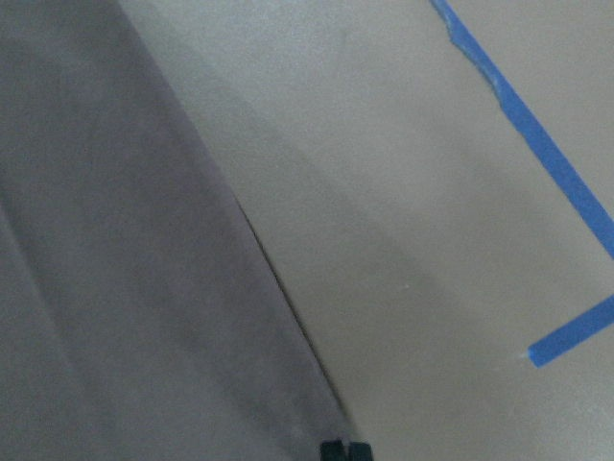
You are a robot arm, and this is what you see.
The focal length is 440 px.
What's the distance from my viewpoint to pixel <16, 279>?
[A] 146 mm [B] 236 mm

B

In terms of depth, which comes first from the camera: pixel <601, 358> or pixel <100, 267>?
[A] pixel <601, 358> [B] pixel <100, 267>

A

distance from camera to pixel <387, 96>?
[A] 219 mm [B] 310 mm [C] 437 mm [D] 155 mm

A

